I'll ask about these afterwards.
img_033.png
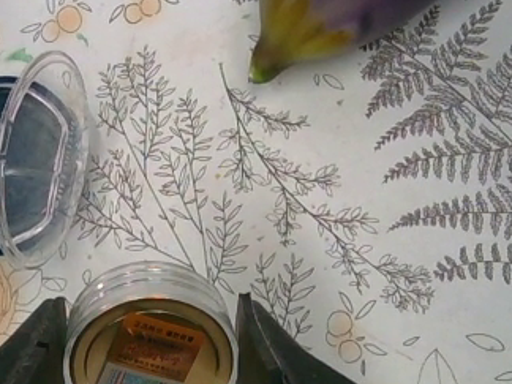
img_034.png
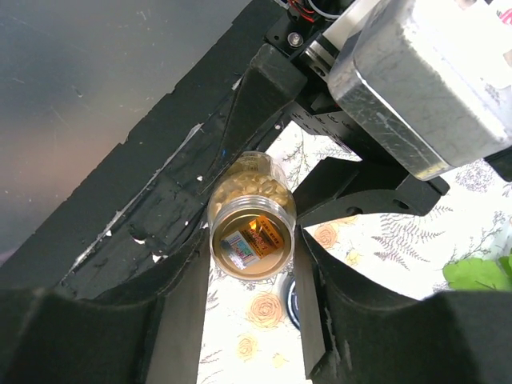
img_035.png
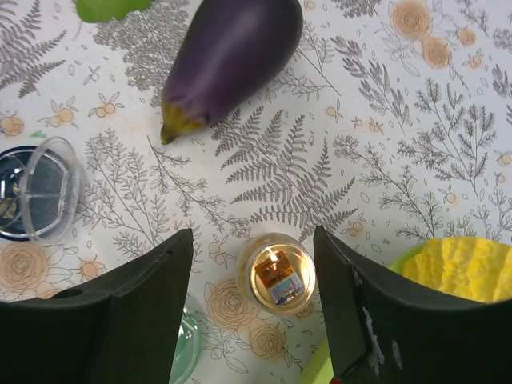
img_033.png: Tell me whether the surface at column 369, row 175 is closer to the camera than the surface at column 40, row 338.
no
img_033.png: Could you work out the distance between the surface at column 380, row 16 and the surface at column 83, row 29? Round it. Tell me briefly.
The distance is about 13 centimetres.
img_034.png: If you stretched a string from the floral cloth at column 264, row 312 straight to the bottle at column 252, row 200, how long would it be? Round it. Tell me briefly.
Roughly 22 centimetres in a straight line.
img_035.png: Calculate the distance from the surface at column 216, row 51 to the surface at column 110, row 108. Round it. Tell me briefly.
Just about 11 centimetres.
